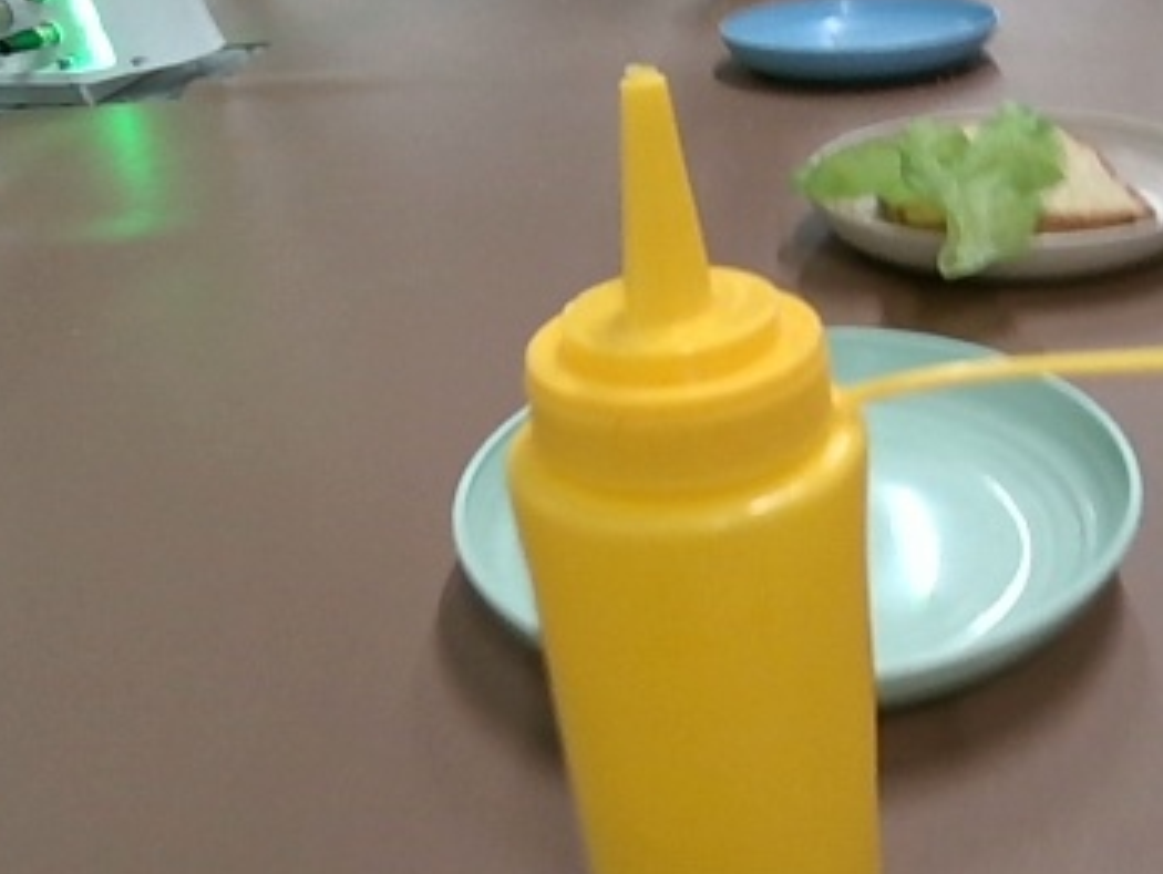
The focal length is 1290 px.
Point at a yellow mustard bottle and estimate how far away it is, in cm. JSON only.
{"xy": [689, 463], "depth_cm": 14.9}
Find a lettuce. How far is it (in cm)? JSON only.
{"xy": [985, 177], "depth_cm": 53.9}
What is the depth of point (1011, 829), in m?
0.289
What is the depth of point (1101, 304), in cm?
53.2
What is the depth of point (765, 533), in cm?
15.3
